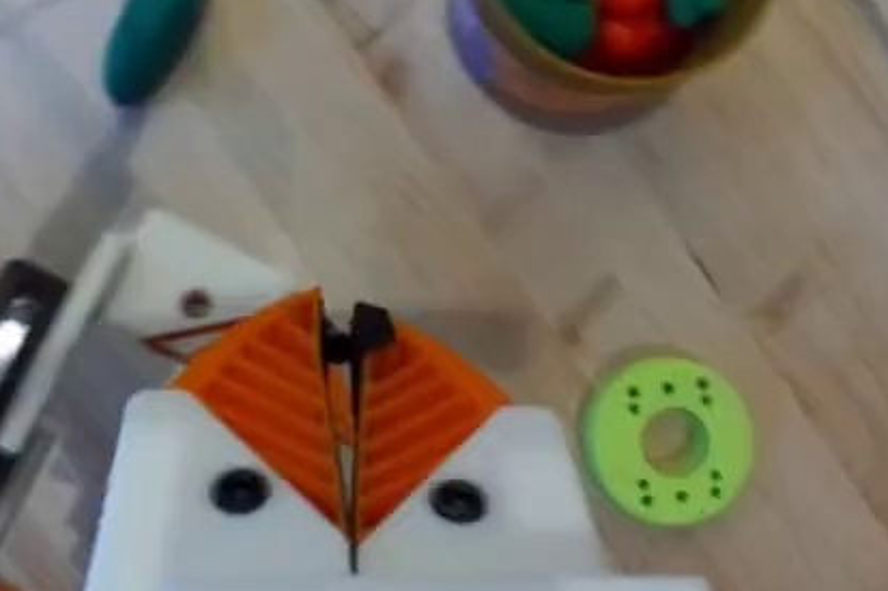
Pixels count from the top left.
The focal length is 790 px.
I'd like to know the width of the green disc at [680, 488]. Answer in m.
The green disc at [680, 488]: about 0.090 m.
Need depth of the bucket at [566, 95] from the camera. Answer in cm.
37.3 cm or so.
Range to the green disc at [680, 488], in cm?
41.5 cm or so.
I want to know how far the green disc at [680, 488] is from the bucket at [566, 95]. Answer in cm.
Approximately 21.5 cm.
